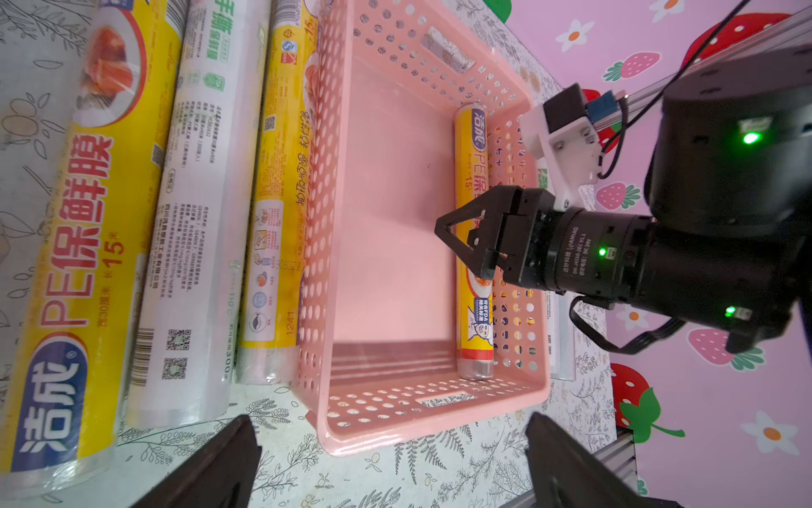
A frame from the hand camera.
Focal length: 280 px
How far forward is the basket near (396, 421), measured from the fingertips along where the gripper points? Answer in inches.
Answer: 2.3
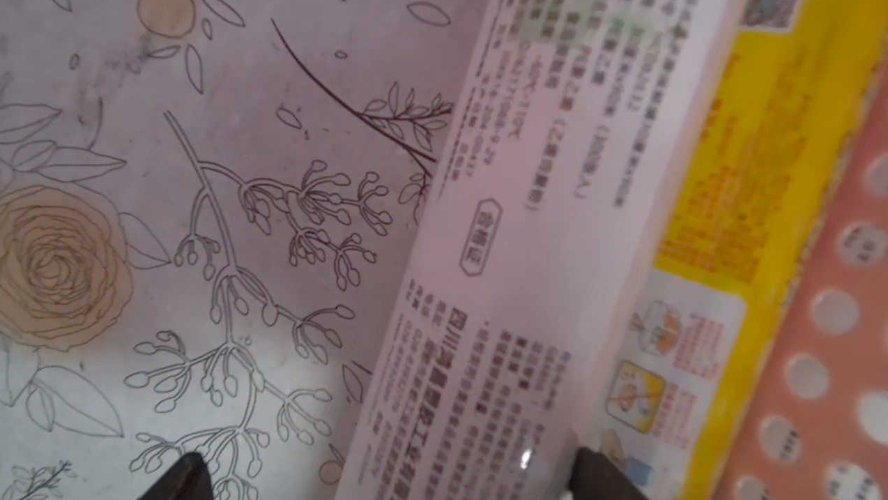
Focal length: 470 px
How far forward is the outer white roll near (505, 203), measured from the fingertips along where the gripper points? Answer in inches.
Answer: 0.4
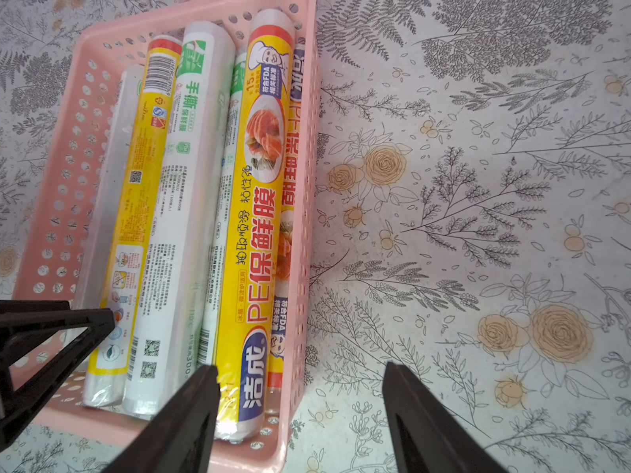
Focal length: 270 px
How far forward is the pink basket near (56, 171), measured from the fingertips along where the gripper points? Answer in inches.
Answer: 8.0
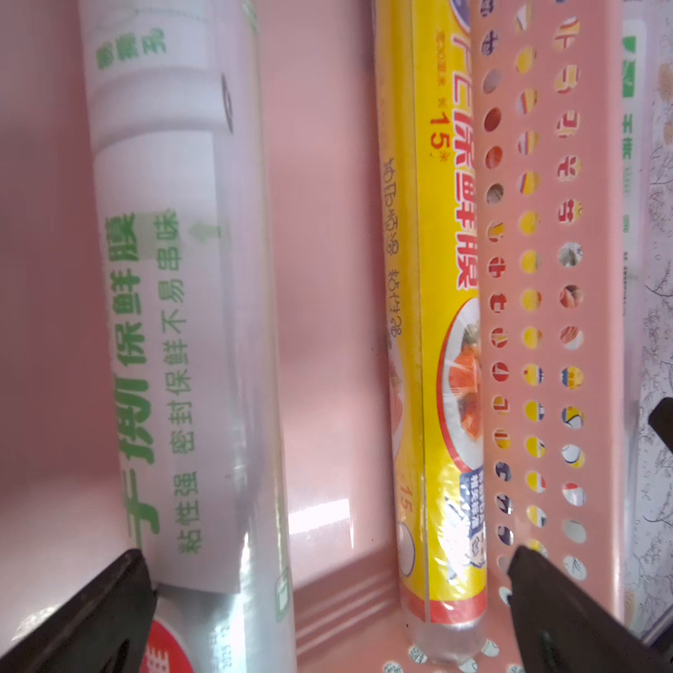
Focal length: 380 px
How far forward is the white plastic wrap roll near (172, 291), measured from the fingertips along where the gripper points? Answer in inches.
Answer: 0.8
